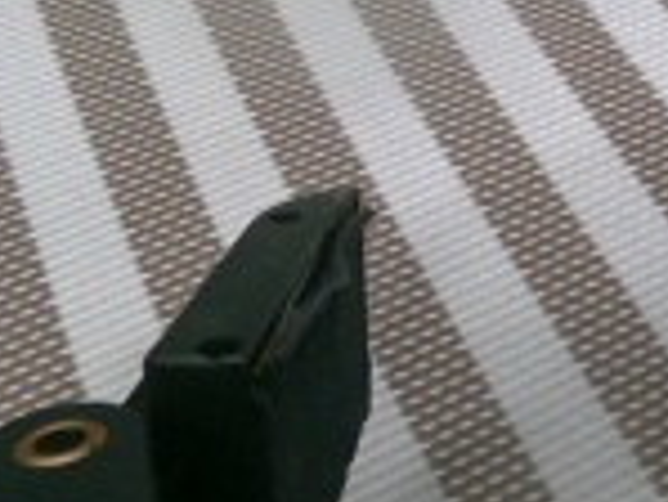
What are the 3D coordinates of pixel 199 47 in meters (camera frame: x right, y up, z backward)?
(-0.021, 0.033, -0.160)

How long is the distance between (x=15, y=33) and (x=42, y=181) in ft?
0.100

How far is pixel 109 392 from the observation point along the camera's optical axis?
0.429ft

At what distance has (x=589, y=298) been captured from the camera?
5.06 inches

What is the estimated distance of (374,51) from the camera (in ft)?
0.510

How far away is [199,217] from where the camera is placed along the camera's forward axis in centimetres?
14.3

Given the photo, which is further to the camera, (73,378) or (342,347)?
(73,378)

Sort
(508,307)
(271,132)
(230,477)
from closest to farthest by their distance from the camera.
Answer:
(230,477) < (508,307) < (271,132)

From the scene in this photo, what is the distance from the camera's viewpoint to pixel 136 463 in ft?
0.220

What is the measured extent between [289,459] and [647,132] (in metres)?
0.089

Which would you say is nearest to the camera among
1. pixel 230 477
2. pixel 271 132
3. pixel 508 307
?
pixel 230 477

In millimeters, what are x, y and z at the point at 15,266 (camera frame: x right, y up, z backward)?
(-42, -2, -144)

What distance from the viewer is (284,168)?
146mm

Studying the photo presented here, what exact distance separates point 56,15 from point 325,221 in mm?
94

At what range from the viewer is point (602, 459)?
0.384 feet

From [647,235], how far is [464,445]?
40 mm

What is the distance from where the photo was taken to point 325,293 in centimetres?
8.4

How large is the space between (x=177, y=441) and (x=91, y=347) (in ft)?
0.214

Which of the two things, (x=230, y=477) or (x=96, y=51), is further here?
(x=96, y=51)

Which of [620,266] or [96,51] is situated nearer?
[620,266]

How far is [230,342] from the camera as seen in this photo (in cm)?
7.4

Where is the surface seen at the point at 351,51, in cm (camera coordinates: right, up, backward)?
(0.3, 3.2, -15.6)
